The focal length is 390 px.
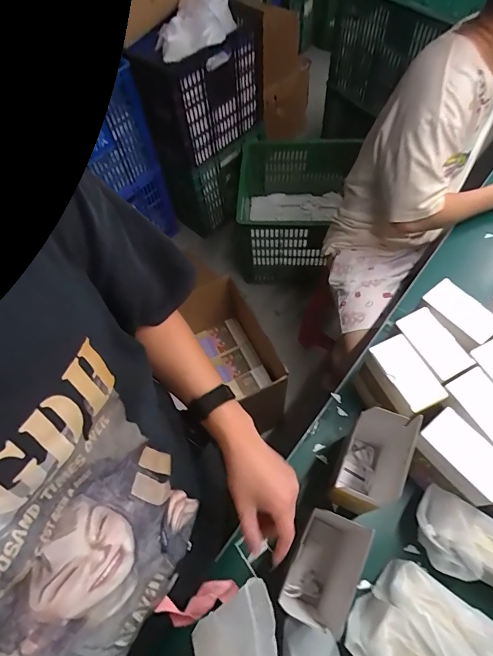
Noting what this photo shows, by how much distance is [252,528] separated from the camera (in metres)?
0.445

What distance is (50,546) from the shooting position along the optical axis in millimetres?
266

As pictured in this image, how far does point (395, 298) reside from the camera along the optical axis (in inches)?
42.52

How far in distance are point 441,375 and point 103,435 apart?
0.509m

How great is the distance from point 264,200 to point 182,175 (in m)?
0.389

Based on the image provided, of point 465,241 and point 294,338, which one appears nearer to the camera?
point 465,241

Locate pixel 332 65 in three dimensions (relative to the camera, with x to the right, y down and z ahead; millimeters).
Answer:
(382, -1165, 1711)

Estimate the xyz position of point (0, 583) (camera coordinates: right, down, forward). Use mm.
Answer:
(-151, 157, 237)

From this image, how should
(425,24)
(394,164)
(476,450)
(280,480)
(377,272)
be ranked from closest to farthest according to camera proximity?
(280,480) < (476,450) < (394,164) < (377,272) < (425,24)

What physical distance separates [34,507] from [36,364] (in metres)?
0.097

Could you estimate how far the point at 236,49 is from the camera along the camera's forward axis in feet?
4.476

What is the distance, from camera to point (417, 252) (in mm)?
1096

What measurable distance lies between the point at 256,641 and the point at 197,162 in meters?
1.512

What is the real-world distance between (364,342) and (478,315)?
365 millimetres

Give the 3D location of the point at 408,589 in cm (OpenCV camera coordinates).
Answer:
(21.6, 34.9, 51.4)

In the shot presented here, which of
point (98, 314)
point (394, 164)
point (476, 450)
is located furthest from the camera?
point (394, 164)

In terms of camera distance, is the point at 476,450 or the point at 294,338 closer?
the point at 476,450

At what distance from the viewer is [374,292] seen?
1.024 m

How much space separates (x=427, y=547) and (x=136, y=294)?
59.7 cm

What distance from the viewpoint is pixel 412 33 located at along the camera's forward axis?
1307 mm

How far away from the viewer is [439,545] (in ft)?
1.806

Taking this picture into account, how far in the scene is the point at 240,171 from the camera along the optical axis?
1.607 m
